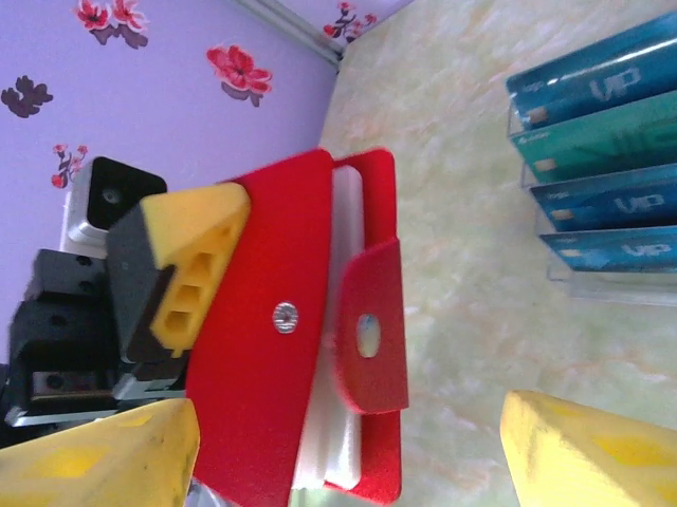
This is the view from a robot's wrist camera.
how far away is the card holder at (270, 401) from the camera in this shot
Report lengths in m. Answer: 0.122 meters
Operator check: the card holder at (270, 401) left or right of TCP? Answer: Left
